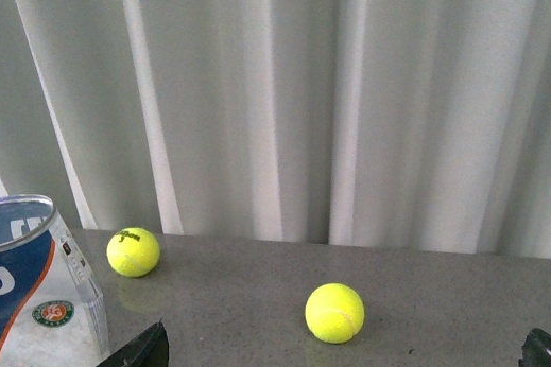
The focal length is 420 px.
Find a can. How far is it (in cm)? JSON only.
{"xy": [34, 319], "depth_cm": 30.2}
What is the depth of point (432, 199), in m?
0.652
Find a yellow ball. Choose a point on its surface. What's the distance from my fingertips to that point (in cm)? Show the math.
Where the fingertips would meet: pixel (336, 337), depth ≈ 10.0 cm
Yellow ball: pixel (134, 252), depth ≈ 57.2 cm
Ahead = object depth − fingertip depth = 57.2 − 10.0 = 47.2 cm
Right of the fingertips ≈ -23.7 cm
Down from the fingertips ≈ -0.9 cm
Straight-line distance = √(ahead² + right² + down²) = √(47.2² + (-23.7)² + (-0.9)²) = 52.8 cm
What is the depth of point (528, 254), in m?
0.683
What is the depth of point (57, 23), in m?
0.556
